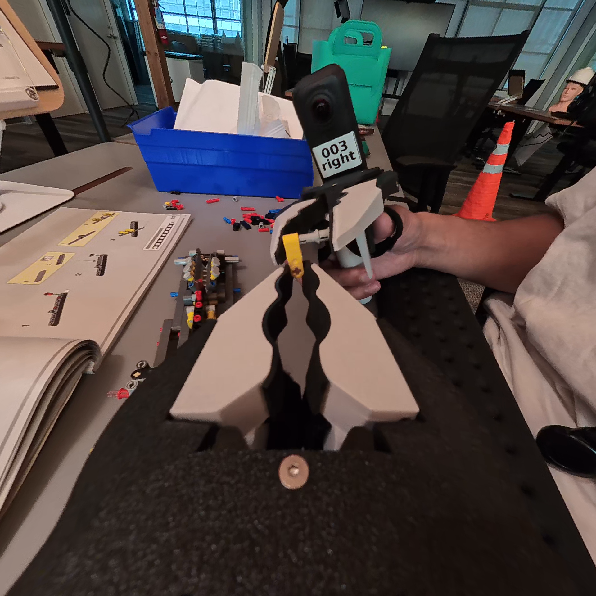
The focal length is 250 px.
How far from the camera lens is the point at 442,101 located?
3.312ft

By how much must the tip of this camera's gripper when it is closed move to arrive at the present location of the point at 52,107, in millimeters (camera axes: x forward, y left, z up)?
(201, 347, 255)

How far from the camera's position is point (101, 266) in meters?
0.291

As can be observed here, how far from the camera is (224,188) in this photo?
0.460m

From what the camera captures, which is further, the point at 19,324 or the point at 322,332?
the point at 19,324

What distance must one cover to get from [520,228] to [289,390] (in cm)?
31.5

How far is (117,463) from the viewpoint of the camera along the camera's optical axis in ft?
0.178

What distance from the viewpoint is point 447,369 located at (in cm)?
20.7

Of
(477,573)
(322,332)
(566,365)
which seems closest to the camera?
(477,573)

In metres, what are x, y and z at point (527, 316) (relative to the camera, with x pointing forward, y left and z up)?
(0.230, -0.211, -0.017)

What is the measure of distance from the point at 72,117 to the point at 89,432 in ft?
17.494

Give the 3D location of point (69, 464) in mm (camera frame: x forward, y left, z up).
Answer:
(157, 144, -105)

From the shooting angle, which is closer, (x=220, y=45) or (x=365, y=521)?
(x=365, y=521)

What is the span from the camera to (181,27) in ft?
15.525

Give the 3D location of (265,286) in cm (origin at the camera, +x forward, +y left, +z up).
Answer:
(11.5, 1.5, 0.5)

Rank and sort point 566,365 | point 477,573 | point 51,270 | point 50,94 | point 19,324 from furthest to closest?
1. point 50,94
2. point 51,270
3. point 19,324
4. point 566,365
5. point 477,573

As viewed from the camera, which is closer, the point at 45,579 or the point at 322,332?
the point at 45,579

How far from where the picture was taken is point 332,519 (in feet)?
0.143

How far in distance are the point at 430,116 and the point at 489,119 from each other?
154.71 inches

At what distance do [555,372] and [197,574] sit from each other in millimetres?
295

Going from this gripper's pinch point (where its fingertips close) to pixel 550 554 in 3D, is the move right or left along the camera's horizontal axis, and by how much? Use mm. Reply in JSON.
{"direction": "right", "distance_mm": 43}

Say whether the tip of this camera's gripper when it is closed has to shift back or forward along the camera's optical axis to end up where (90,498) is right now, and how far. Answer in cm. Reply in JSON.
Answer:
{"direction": "back", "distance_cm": 10.4}

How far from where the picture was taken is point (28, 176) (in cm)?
45.6

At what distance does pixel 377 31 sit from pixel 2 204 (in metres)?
1.271

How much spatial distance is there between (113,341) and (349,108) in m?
0.283

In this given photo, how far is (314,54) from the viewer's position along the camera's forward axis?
1.138 metres

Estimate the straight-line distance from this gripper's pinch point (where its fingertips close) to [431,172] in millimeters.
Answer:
1033
